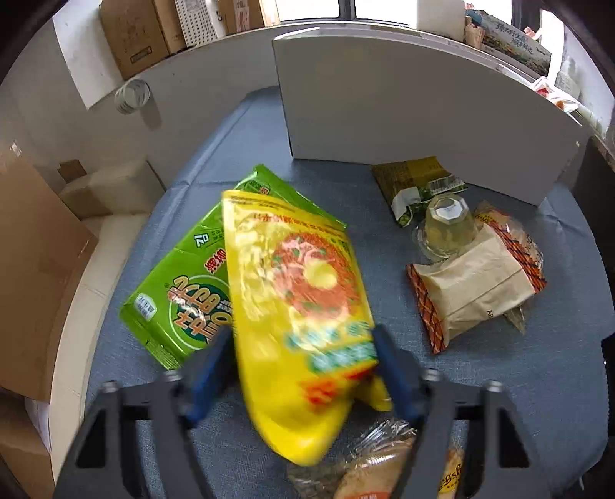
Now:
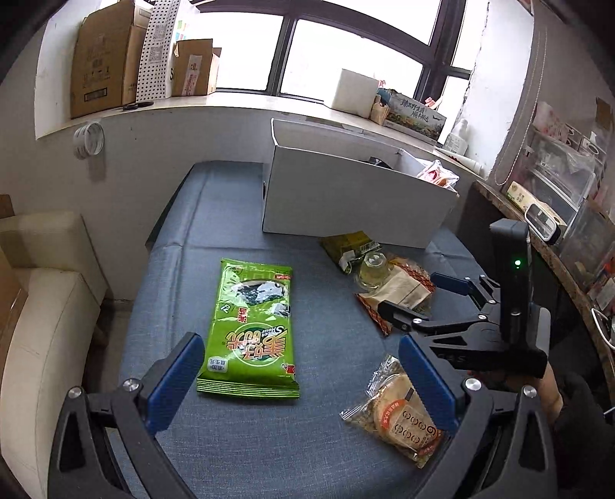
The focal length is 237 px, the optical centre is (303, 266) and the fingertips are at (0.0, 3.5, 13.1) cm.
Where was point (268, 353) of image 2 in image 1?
[207, 335]
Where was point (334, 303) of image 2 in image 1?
[366, 273]
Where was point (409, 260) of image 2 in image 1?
[511, 219]
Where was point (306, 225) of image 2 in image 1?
[352, 149]
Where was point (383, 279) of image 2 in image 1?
[461, 246]
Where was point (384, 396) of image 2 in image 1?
[363, 477]
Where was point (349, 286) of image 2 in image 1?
[401, 247]
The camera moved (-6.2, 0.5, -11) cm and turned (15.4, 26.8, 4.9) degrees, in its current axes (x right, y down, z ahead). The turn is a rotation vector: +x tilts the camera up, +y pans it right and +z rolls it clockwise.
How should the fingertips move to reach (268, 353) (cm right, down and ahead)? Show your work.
Match in image 1: (207, 335)
Lens distortion: small
Corrected for the turn = (207, 335) rotated by (-15.4, -26.8, -4.9) degrees = (8, 487)
Parallax in x = 8 - 268 = -260 px
Pixels from centre = 8 - 303 = -295 px
Depth = (focal length * move right - pixels from centre * move ahead) / parallax = (237 * (-6.2) - (-295) * (-11)) / (-260) = (-1469.4 - 3245) / (-260) = -4714.4 / (-260) = 18.1 cm
Right of the camera ~ -2.8 cm
Down from the camera ~ 7.1 cm
From the fingertips = (right, down, depth) - fingertips = (-2.8, 7.1, 18.1) - (0.0, 3.5, 13.1) = (-2.8, 3.6, 5.0) cm
Between the fingers? no
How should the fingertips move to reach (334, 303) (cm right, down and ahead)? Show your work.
Match in image 1: (366, 273)
Lens distortion: small
Corrected for the turn = (366, 273) rotated by (-15.4, -26.8, -4.9) degrees = (256, 339)
Parallax in x = 256 - 334 = -78 px
Pixels from centre = 256 - 303 = -47 px
Depth = (focal length * move right - pixels from centre * move ahead) / parallax = (237 * (-6.2) - (-47) * (-11)) / (-78) = (-1469.4 - 517) / (-78) = -1986.4 / (-78) = 25.5 cm
Right of the camera ~ 3.5 cm
Down from the camera ~ 4.1 cm
From the fingertips = (right, down, depth) - fingertips = (3.5, 4.1, 25.5) - (0.0, 3.5, 13.1) = (3.5, 0.6, 12.4) cm
Between the fingers? no
